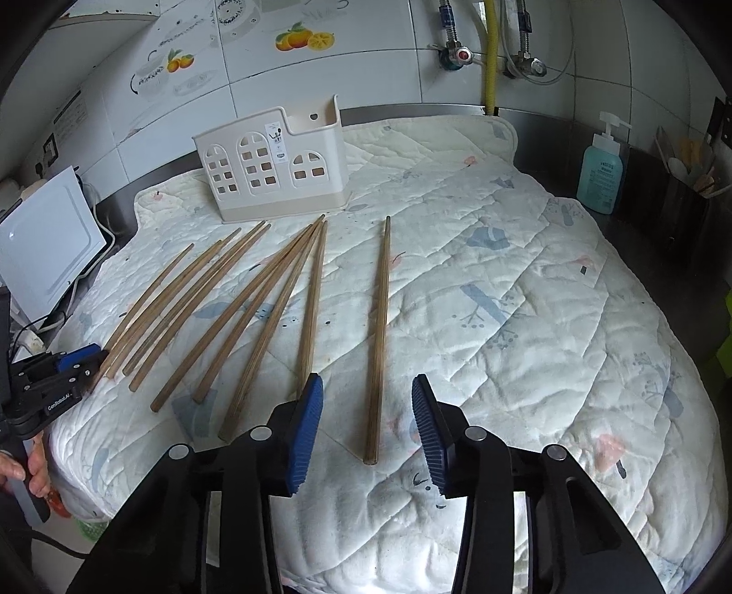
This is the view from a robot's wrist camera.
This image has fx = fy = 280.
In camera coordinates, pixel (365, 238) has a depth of 0.268 m.
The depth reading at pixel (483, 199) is 0.307 m.
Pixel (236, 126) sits 0.250 m from the camera.
